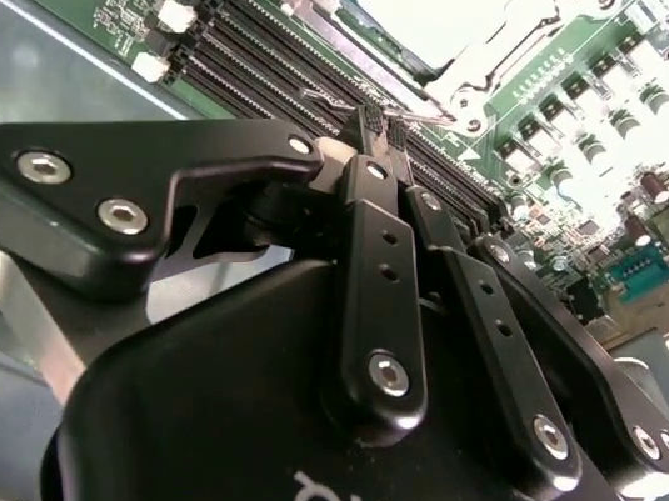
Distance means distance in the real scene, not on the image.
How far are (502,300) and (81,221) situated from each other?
8.0 centimetres

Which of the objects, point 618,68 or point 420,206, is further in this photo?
point 618,68

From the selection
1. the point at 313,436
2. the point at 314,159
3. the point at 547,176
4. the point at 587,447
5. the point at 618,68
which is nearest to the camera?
the point at 313,436

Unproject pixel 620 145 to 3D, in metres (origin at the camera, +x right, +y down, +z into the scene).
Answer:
(0.109, -0.040, 0.189)

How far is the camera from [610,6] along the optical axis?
15.9cm

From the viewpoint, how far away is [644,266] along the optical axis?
220 mm

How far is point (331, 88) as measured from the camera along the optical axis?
0.181 meters

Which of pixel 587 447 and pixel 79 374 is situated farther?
pixel 587 447

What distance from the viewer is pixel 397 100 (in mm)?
183

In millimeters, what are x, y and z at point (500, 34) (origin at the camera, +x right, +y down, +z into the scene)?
(54, -70, 161)

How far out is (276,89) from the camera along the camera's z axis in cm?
18.1

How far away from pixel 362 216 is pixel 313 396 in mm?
44

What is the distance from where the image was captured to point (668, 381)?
0.196 meters

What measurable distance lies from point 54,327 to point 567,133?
17.7 centimetres

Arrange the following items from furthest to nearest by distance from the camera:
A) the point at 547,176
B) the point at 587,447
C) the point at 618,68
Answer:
the point at 547,176, the point at 618,68, the point at 587,447

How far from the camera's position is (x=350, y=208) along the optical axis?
4.21 inches

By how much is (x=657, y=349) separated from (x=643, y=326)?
1.2cm

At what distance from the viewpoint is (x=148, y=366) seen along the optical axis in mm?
62

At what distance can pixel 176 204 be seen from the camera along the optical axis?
9.2 cm

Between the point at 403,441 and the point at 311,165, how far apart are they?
6.8cm

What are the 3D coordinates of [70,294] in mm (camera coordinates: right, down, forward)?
(-40, 7, 74)

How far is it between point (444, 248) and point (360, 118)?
5.8 cm

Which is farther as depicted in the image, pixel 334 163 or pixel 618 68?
pixel 618 68
